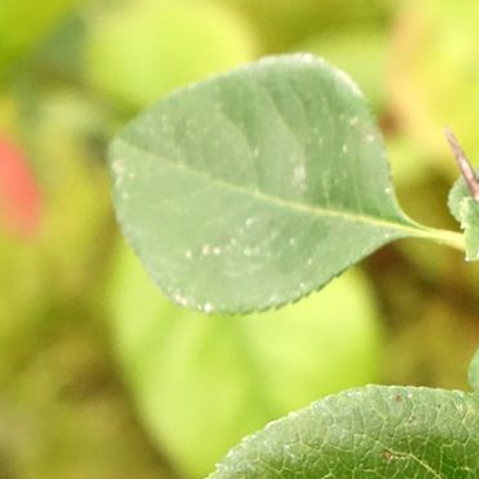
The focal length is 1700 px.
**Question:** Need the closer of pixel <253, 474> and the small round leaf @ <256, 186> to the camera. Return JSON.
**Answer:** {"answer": "pixel <253, 474>"}

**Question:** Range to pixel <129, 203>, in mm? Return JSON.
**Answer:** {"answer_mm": 156}

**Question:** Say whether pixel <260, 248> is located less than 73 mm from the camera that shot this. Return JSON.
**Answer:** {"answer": false}

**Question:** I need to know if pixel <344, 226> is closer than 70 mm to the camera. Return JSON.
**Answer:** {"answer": false}

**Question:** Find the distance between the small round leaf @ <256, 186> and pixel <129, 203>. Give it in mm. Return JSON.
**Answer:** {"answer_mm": 12}

